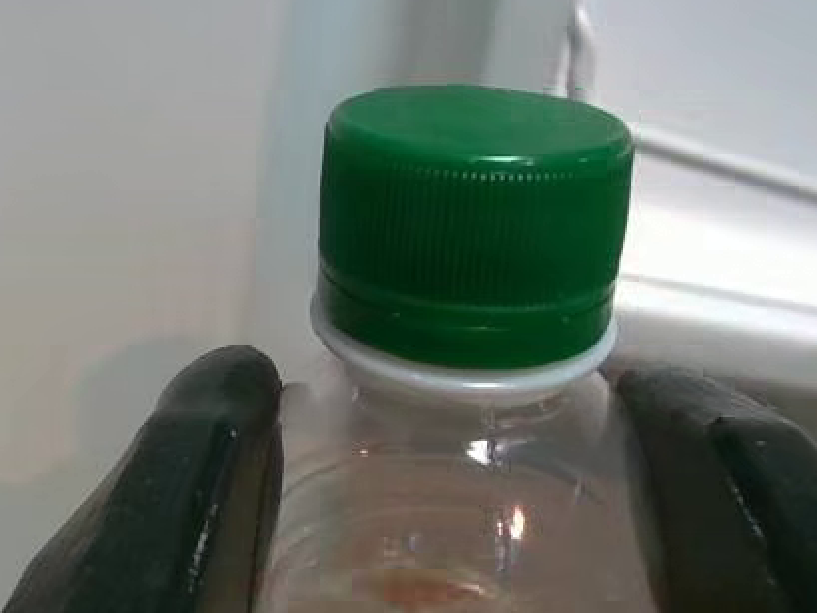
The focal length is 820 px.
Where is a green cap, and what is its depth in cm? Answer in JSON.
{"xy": [476, 220], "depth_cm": 6.8}
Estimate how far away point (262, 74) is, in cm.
15.8
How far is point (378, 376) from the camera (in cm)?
7.9
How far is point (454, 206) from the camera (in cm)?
6.8
